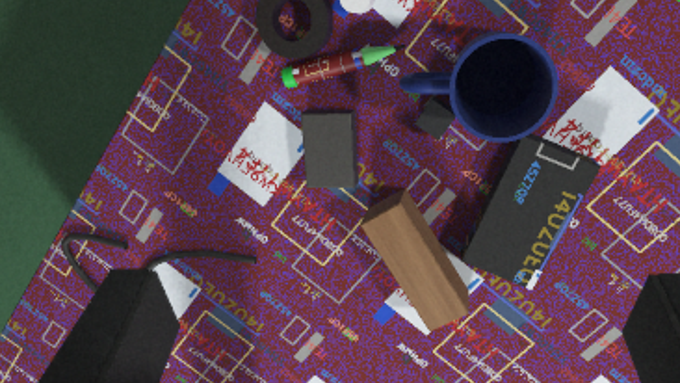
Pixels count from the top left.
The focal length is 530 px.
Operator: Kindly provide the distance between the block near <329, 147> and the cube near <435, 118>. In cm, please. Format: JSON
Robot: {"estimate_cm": 9.0}
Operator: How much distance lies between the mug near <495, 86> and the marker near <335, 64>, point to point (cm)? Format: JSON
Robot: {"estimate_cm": 12.7}
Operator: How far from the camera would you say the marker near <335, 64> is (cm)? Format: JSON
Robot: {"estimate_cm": 42.7}
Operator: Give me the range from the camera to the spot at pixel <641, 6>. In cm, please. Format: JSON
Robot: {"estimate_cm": 38.0}
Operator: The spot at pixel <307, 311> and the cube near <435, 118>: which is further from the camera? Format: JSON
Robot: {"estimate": "spot at pixel <307, 311>"}
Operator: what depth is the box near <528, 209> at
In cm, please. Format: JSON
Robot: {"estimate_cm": 41.5}
